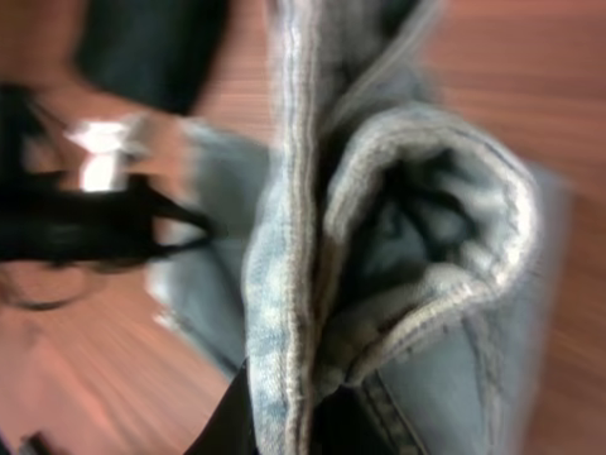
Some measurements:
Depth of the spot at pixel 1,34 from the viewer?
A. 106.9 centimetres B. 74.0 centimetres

B

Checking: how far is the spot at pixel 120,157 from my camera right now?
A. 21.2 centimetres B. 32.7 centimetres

B

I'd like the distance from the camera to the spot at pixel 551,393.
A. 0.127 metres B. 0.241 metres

B

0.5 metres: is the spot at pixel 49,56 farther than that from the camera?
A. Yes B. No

A

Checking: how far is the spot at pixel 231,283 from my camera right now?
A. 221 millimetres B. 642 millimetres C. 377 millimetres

C

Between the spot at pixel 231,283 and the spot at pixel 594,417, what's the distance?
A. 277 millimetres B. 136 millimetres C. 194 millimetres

A

